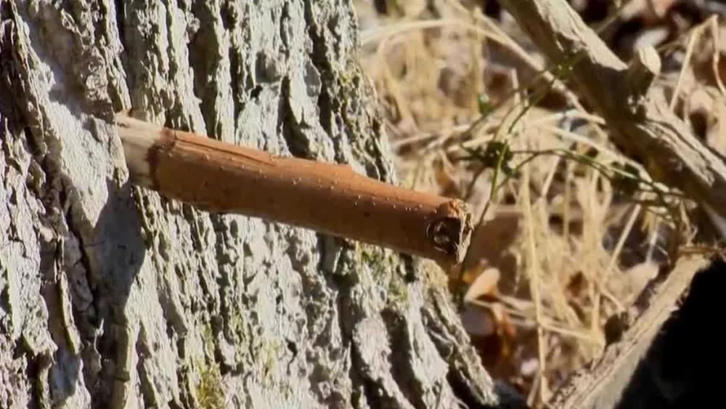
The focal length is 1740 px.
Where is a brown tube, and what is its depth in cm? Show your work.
Pixel: (293, 192)
Endpoints: (125, 149), (467, 236)
Span in pixels = √((467 - 125)² + (236 - 149)²) = 353 px
True span ≈ 9.5 cm
Depth = focal length · true span / span in pixels = 1740 · 9.5 / 353 = 46.8 cm
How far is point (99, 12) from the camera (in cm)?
48.5
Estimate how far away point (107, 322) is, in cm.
49.8
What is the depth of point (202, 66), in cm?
52.9
